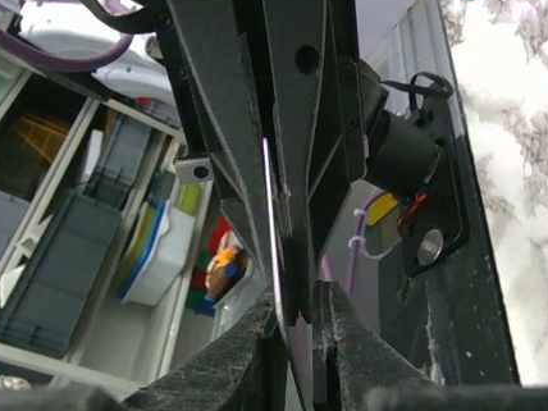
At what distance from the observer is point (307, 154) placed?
0.171 meters

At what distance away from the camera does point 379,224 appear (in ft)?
1.746

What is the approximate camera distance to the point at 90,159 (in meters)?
2.471

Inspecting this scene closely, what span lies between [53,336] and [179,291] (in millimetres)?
509

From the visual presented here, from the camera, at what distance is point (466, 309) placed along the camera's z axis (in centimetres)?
36.8

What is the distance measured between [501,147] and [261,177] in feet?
0.959

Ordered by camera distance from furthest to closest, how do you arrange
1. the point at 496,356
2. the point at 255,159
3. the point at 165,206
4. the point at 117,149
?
the point at 117,149, the point at 165,206, the point at 496,356, the point at 255,159

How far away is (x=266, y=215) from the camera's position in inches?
6.64

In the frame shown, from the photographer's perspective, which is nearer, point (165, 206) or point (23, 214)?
point (23, 214)

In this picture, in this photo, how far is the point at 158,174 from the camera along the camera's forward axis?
2.561m

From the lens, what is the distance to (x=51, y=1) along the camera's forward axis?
0.446 meters

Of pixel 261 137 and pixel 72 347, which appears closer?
pixel 261 137

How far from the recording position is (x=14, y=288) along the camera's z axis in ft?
6.298

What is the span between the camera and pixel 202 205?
8.195 feet

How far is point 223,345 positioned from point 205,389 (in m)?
0.022

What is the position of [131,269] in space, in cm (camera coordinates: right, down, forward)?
(-56.4, 25.8, 228.1)

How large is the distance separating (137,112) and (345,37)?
256.7cm

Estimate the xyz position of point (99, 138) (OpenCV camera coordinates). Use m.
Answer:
(-0.771, -0.295, 2.568)

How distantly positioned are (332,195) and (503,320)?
189 mm

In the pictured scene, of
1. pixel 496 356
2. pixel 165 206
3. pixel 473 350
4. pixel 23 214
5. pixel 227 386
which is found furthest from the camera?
pixel 165 206

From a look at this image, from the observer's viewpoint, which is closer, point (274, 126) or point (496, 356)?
point (274, 126)

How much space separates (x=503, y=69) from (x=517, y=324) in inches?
8.82

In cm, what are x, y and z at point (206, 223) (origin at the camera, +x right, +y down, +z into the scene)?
(-28.8, 8.0, 247.9)
